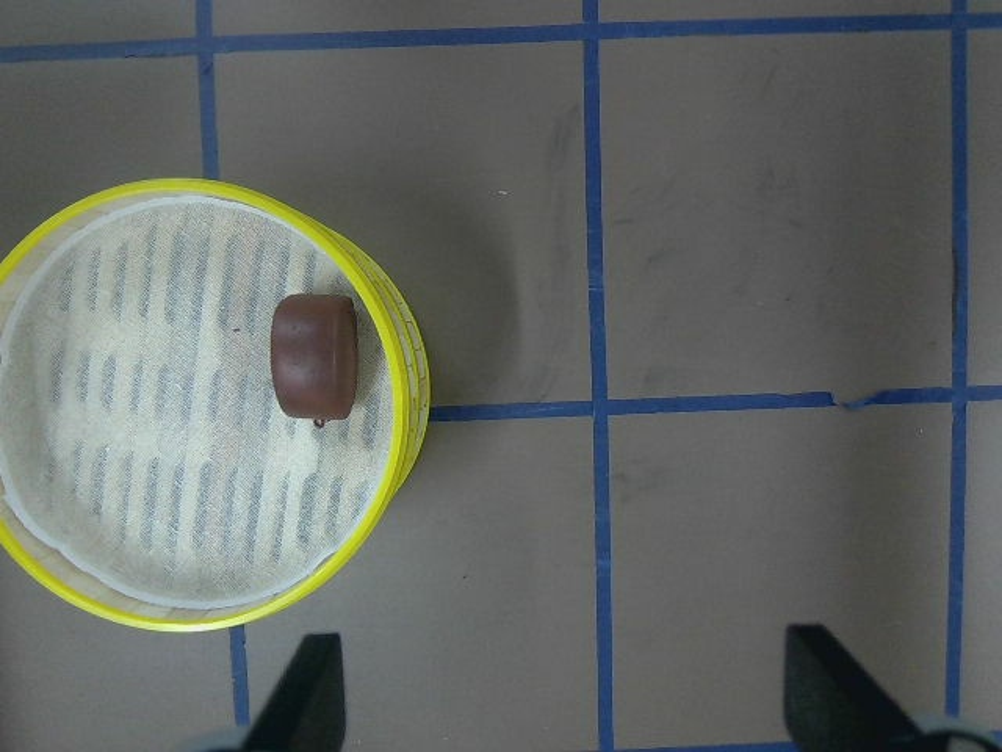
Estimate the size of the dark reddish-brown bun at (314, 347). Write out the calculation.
Actual size ≈ 6.2 cm
Edge pixels: (314, 295), (314, 420)
Size in pixels = 420 - 295 = 125 px
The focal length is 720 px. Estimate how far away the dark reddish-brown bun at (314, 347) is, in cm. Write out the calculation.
Depth = focal length · actual size / size in pixels = 720 · 6.2 / 125 = 35.7 cm
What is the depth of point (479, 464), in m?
0.474
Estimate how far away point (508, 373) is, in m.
0.470
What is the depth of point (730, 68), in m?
0.458
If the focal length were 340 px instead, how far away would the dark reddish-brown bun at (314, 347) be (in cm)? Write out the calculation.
Depth = focal length · actual size / size in pixels = 340 · 6.2 / 125 = 16.9 cm
